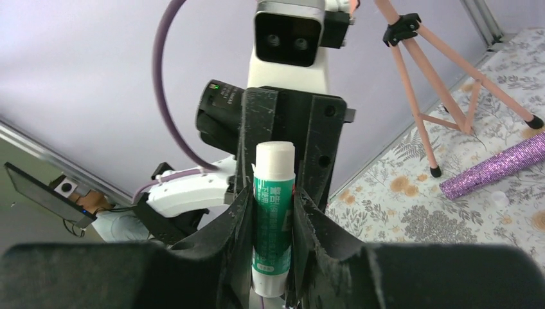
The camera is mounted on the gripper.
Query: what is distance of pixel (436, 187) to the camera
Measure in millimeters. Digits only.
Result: 585
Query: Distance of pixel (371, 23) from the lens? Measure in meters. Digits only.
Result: 0.702
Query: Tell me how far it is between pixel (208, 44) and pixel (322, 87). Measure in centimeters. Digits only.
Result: 55.1
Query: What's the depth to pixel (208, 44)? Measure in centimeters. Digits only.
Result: 66.6
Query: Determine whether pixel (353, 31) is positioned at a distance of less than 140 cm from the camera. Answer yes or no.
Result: Yes
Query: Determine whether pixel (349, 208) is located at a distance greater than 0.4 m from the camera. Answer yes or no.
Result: Yes
